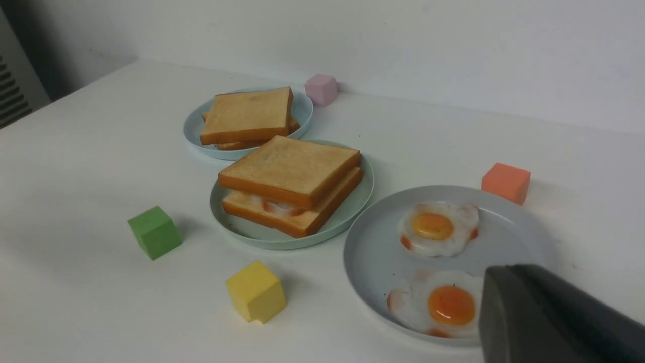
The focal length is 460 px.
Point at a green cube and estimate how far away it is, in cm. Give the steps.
Position in the image: (153, 227)
Opposite edges: (144, 212), (166, 252)
Size in pixels = √((166 - 144)² + (252 - 212)²) = 46 px
Real size ≈ 4.8 cm
Distance = focal length × real size / size in pixels = 460 × 4.8 / 46 = 48.0 cm
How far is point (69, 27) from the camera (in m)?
1.02
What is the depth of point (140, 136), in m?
0.69
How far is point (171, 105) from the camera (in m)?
0.77
